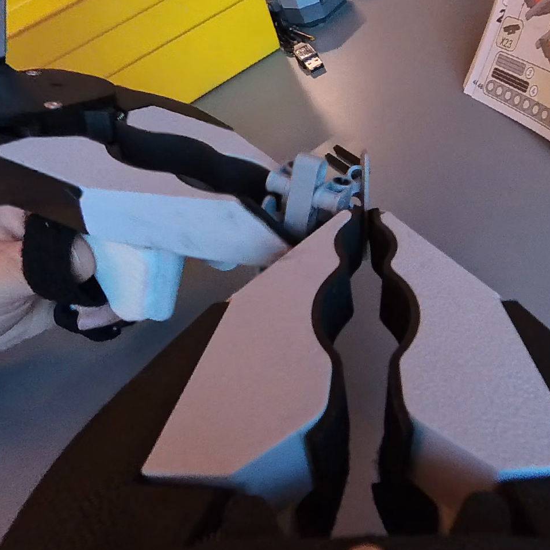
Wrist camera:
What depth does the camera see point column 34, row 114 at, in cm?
18.1cm
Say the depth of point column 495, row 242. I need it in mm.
200mm
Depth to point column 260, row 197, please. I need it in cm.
17.4cm
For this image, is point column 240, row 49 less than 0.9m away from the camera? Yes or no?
Yes
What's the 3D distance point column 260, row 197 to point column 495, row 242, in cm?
11.2cm
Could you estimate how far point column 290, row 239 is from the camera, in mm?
141mm
